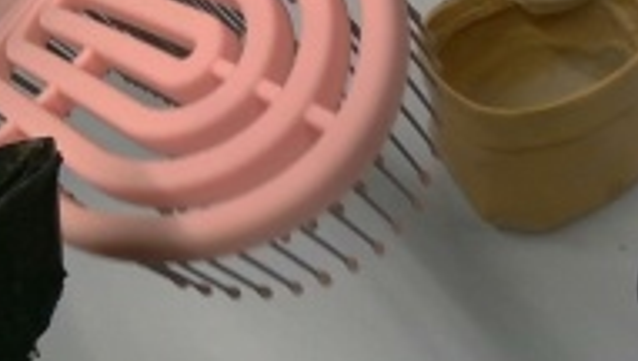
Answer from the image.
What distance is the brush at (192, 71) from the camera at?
Approximately 14.6 centimeters.
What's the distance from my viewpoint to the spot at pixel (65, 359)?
Approximately 30.2 centimeters.
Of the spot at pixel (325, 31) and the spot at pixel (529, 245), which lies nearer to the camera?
The spot at pixel (325, 31).
